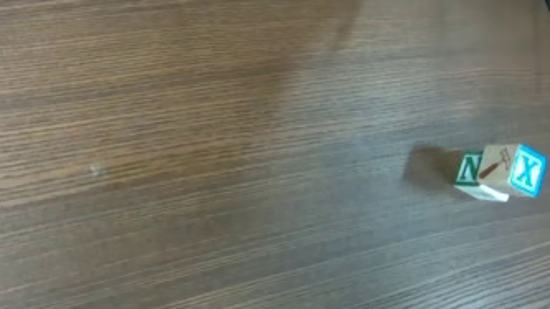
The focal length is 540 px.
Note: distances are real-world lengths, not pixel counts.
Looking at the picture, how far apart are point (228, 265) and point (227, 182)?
0.053 m

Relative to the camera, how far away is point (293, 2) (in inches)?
14.42

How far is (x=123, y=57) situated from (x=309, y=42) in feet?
0.418

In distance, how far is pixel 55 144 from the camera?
11.95 inches

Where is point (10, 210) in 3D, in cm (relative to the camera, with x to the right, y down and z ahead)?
(-14.6, 3.1, 29.4)

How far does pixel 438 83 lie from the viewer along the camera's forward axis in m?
0.416

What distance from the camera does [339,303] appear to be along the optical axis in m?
0.377

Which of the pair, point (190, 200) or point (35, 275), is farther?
point (190, 200)

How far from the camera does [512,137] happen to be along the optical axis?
0.448 m

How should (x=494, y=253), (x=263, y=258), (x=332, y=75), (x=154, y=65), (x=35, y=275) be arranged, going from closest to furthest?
(x=35, y=275)
(x=154, y=65)
(x=263, y=258)
(x=332, y=75)
(x=494, y=253)

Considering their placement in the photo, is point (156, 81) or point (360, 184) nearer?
point (156, 81)

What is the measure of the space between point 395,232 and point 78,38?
255mm

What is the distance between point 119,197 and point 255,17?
0.145 meters

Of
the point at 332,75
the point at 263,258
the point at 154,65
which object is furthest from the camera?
the point at 332,75

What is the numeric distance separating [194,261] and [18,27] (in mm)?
171

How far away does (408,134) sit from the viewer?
0.404 meters

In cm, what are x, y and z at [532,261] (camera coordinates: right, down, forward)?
(21.8, 9.1, 45.5)

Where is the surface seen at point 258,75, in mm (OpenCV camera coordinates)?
(-11, -52, 355)

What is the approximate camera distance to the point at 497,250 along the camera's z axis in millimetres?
439

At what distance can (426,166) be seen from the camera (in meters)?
0.411

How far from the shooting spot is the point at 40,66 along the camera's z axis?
301 mm

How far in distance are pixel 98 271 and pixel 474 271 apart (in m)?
0.289

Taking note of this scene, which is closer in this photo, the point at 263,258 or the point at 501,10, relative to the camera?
the point at 263,258
